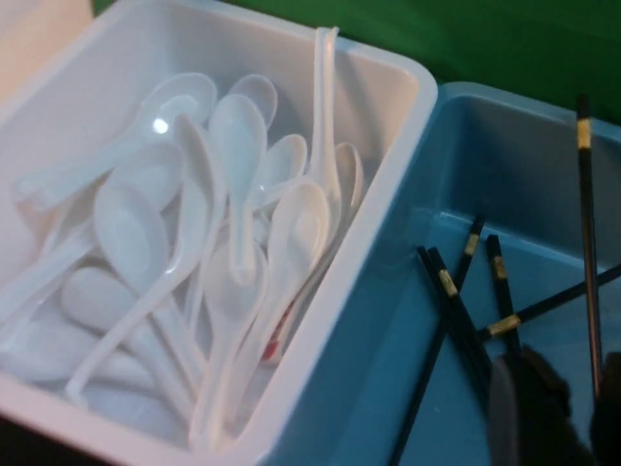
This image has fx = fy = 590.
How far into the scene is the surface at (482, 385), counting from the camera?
34.1 cm.
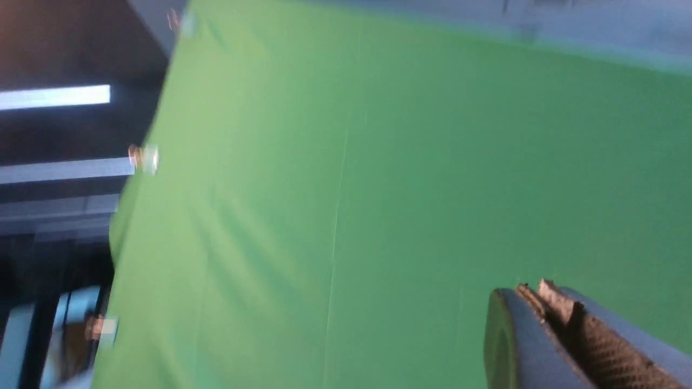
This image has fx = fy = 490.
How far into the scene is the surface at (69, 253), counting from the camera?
259.4 cm.
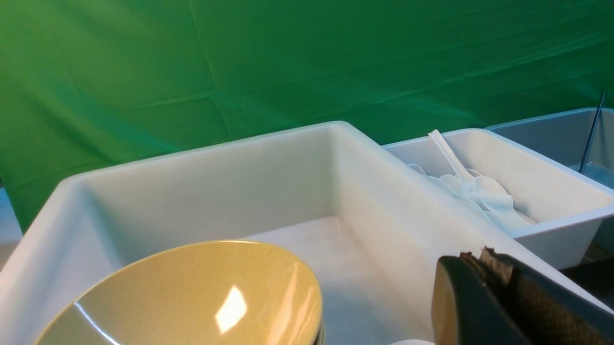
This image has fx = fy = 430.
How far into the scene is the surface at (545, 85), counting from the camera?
70.1 cm.
